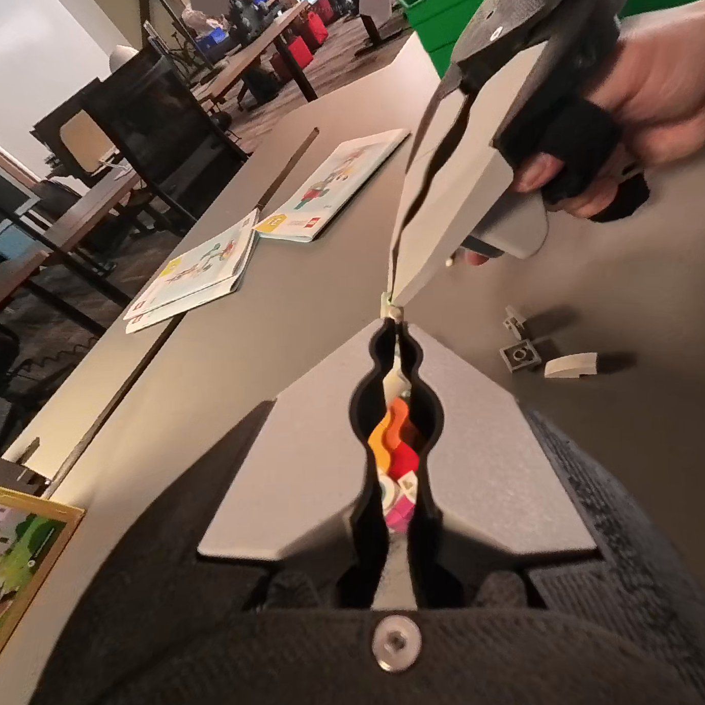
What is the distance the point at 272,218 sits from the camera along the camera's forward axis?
19.89 inches

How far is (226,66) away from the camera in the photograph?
2.870 metres

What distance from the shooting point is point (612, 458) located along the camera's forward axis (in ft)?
0.509

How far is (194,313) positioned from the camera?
475mm

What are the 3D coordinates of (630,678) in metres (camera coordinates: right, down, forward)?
(0.032, 0.038, 0.042)

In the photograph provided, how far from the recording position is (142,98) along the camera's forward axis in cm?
184.5

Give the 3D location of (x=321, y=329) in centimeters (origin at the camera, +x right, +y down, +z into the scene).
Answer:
(-2.1, -1.7, 32.4)

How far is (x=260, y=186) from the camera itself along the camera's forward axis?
2.045 feet

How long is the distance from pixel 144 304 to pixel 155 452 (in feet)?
0.821

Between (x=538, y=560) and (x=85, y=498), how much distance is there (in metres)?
0.400

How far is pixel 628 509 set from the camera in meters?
0.065

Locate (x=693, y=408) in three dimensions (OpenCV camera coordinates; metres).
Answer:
(0.138, 0.023, 0.149)

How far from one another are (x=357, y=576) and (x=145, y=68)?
87.26 inches

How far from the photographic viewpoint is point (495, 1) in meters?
0.179

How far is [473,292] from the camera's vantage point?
257mm

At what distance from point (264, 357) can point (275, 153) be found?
46.9 centimetres

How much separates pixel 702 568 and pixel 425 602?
10.1 centimetres
